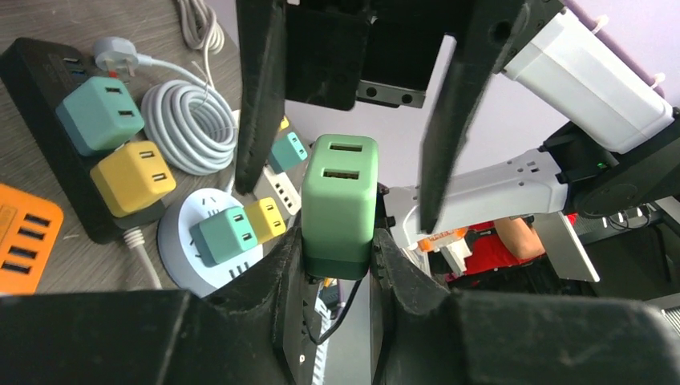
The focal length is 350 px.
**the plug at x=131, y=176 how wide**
Just about 5.0 cm.

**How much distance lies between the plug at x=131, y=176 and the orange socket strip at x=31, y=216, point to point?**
About 5.8 cm.

